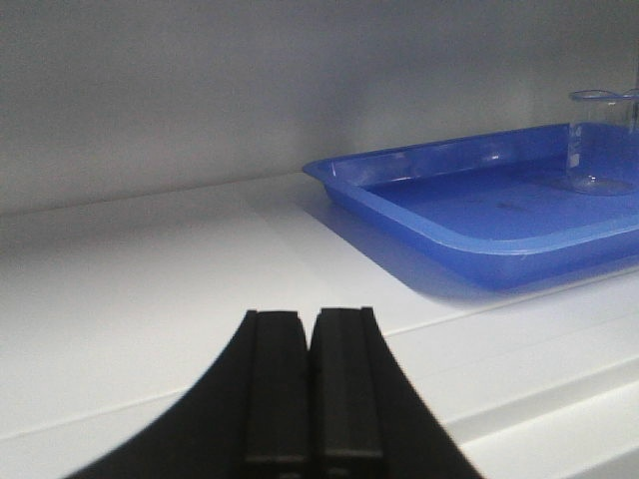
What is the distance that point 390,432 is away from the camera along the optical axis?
0.242 ft

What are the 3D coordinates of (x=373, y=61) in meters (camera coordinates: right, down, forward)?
(0.074, -0.178, 0.562)

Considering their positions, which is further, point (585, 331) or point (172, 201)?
point (172, 201)

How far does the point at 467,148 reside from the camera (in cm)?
48.6

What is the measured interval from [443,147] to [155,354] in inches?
13.85

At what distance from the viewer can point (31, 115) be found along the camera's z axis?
462 mm

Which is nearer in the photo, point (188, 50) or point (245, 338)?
point (245, 338)

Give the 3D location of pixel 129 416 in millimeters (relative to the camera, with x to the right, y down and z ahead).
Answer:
(-64, 71, 178)

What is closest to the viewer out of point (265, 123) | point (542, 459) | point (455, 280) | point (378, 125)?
point (542, 459)

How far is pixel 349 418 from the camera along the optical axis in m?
0.077

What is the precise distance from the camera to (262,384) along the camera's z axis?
3.39 inches

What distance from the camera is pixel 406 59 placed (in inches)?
22.65

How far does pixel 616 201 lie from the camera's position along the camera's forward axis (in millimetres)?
373

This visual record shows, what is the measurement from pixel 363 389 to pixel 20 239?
0.398m

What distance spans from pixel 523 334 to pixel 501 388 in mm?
41

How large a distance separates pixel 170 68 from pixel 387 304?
1.185ft

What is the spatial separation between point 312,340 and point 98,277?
250 millimetres

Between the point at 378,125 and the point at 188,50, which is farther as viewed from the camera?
the point at 378,125

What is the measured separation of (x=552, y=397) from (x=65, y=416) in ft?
0.567

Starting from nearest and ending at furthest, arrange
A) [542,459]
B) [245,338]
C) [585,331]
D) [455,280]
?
1. [245,338]
2. [542,459]
3. [585,331]
4. [455,280]

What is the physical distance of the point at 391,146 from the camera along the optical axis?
0.599 meters

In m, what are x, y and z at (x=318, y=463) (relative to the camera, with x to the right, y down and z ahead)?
(0.001, 0.035, 0.070)

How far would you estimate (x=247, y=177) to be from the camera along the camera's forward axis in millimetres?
553
